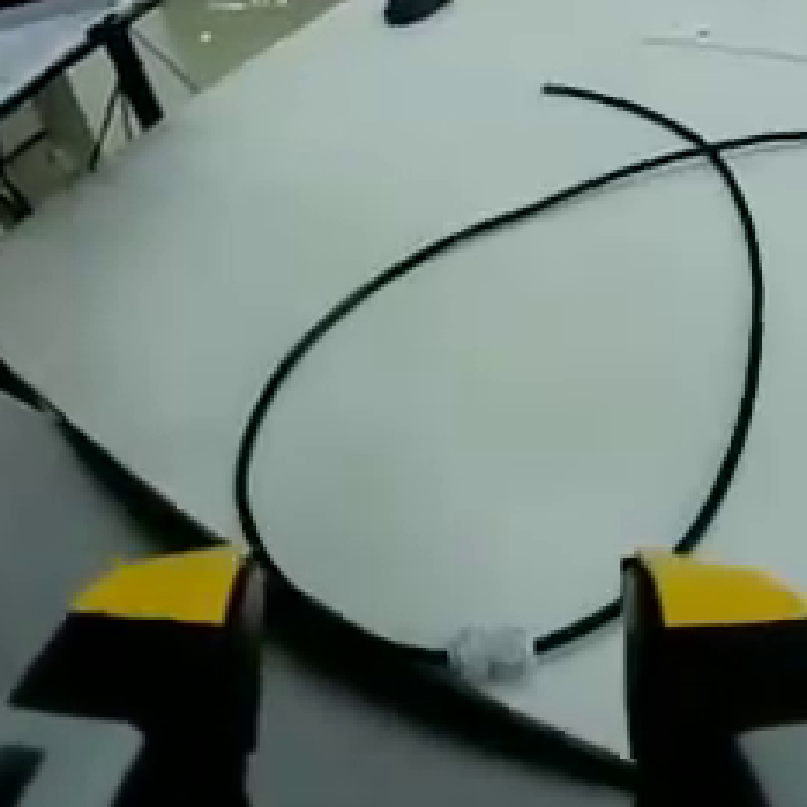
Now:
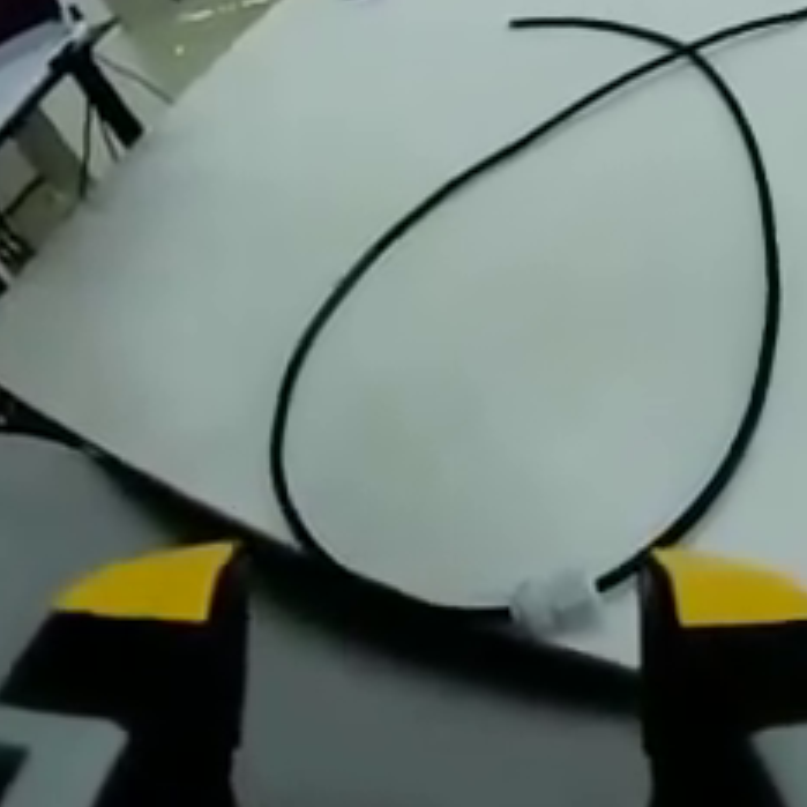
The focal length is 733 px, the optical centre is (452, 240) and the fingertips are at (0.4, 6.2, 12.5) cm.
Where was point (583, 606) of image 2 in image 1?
[518, 665]
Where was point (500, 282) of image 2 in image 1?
[489, 341]
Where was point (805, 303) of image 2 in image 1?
[778, 413]
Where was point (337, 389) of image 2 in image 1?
[314, 416]
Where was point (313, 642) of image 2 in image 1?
[271, 658]
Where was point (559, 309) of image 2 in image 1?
[541, 379]
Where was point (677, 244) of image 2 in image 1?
[664, 337]
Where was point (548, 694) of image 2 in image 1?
[478, 743]
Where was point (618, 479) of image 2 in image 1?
[572, 546]
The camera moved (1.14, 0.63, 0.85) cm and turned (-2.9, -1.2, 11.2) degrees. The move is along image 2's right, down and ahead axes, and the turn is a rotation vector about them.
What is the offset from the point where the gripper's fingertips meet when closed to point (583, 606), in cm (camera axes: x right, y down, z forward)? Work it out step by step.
Same point in image 1: (518, 665)
Lens distortion: too large to triangulate
Depth by eye: about 24.7 cm
Right of the camera: about 4.9 cm
Down from the camera: about 13.7 cm
Offset = (right, down, depth) - fingertips = (4.9, 13.7, 24.7) - (0.4, 6.2, 12.5) = (4.5, 7.5, 12.2) cm
Between the fingers? no
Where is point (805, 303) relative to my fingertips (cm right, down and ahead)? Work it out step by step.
Same point in image 1: (778, 413)
Lens distortion: too large to triangulate
Depth by eye: about 30.5 cm
Right of the camera: about 16.1 cm
Down from the camera: about 2.8 cm
Offset = (right, down, depth) - fingertips = (16.1, 2.8, 30.5) - (0.4, 6.2, 12.5) = (15.7, -3.4, 18.0) cm
Between the fingers? no
